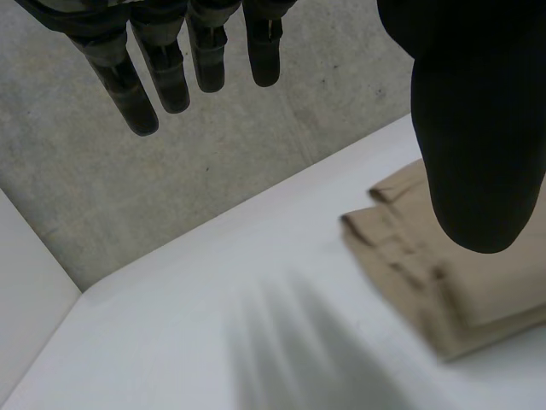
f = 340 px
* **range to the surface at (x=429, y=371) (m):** 0.187
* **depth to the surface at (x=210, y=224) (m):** 0.704
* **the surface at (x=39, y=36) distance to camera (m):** 0.597
